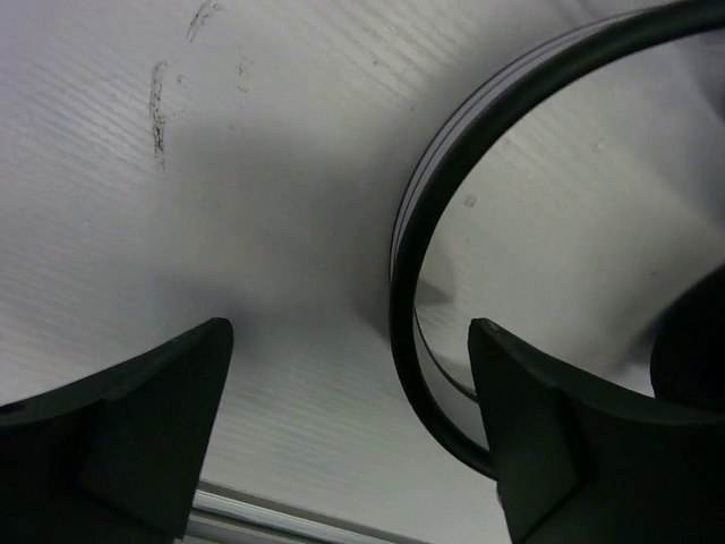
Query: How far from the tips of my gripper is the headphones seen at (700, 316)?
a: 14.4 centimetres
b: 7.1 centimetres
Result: a
